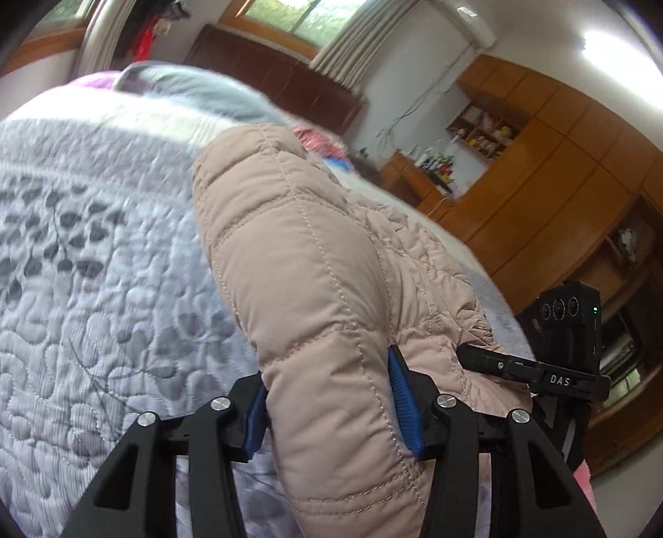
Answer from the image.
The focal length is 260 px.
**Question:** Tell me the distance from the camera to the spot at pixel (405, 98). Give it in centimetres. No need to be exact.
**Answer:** about 235 centimeters

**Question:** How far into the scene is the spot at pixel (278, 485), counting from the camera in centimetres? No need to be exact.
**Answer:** about 12 centimeters

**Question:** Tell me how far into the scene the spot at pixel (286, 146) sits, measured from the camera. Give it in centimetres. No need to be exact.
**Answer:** about 16 centimeters

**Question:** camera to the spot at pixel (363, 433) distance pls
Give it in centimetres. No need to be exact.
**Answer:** about 7 centimeters

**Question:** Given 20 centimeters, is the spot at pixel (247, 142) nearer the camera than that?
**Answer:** yes

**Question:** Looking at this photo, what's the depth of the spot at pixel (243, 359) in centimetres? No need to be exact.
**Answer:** about 17 centimeters

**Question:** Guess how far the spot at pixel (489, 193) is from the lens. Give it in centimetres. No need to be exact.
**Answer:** about 176 centimeters

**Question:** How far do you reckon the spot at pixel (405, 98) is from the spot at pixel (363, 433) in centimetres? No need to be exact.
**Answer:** about 309 centimeters

